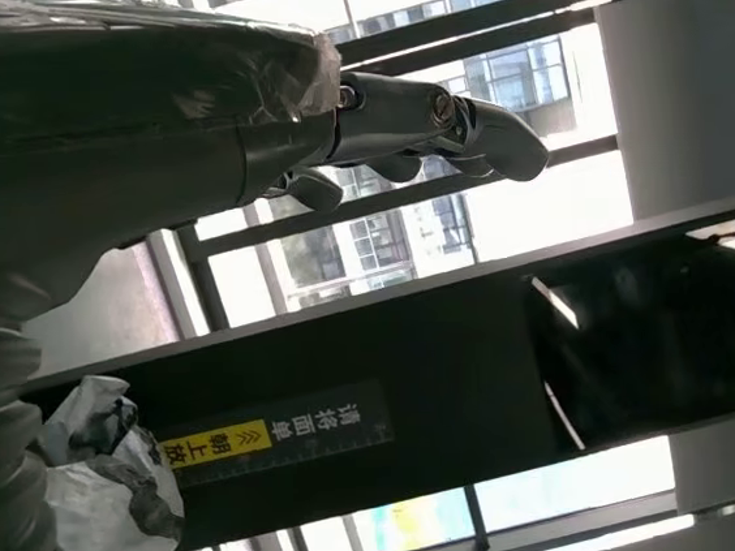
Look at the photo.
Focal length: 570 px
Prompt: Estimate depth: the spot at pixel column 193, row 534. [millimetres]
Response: ~425 mm

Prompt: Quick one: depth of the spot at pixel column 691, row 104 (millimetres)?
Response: ~2390 mm

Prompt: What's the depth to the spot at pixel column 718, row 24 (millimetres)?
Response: ~2317 mm

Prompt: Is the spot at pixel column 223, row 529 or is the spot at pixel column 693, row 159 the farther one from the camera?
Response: the spot at pixel column 693, row 159

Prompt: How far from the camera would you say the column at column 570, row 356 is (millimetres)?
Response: ~373 mm

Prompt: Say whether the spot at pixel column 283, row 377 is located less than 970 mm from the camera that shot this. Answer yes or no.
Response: yes

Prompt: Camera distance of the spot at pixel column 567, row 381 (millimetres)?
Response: ~376 mm

